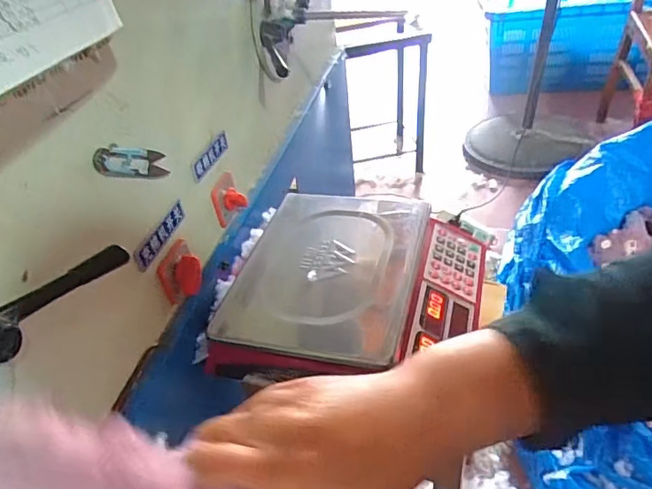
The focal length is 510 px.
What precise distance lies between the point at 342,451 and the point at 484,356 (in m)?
0.093

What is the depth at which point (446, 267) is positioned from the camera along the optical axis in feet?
2.292

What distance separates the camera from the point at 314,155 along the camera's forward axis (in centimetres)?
162.2

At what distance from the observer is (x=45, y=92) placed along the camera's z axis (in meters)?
0.396

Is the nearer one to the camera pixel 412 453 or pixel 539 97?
pixel 412 453

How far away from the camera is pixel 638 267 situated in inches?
12.36

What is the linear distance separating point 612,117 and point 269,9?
5.222 feet

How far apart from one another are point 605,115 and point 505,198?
0.693 m

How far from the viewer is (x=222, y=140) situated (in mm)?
705

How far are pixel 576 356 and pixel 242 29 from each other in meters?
0.656

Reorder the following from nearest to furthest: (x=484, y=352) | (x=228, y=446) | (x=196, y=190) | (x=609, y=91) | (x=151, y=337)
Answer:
(x=228, y=446) → (x=484, y=352) → (x=151, y=337) → (x=196, y=190) → (x=609, y=91)

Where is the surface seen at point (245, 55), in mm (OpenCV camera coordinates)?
(-122, -289, 776)

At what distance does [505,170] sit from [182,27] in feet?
4.369

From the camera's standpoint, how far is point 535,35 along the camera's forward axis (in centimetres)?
198.2

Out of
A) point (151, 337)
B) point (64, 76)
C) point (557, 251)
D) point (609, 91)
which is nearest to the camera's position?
point (64, 76)

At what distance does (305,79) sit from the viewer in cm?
105.9

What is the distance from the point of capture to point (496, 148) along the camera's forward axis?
1769mm

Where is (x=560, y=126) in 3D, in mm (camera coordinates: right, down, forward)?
(844, -426, 1831)

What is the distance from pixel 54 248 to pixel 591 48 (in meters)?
2.116

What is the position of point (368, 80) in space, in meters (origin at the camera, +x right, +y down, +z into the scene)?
(0.134, -0.523, 1.618)

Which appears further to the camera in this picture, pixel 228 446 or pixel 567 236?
pixel 567 236

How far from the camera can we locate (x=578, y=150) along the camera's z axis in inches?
68.25

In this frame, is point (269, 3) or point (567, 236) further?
point (567, 236)
